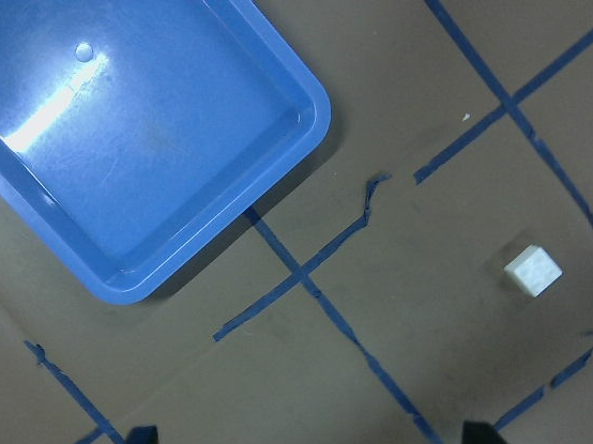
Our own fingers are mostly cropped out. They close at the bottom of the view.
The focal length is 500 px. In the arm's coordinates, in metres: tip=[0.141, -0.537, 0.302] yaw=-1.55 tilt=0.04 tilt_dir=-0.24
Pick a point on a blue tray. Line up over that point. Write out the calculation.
Blue tray: at (130, 123)
Where the gripper would land: (281, 294)
Error right in the image: about -0.133 m
Error up in the image: about 0.159 m
Image right, in the arm's axes = (cos(yaw), sin(yaw)) = (cos(-1.55), sin(-1.55)) = (0.021, -1.000)
Image up, in the arm's axes = (-sin(yaw), cos(yaw)) = (1.000, 0.021)
Move = error right * image right + error up * image up = -0.133 * (0.021, -1.000) + 0.159 * (1.000, 0.021) = (0.156, 0.136) m
Goal = tip + move = (0.141, -0.537) + (0.156, 0.136) = (0.297, -0.401) m
Distance to move = sqrt(0.156^2 + 0.136^2) = 0.207 m
Lined up before moving (within 0.02 m)? 0.207 >= 0.02, so no
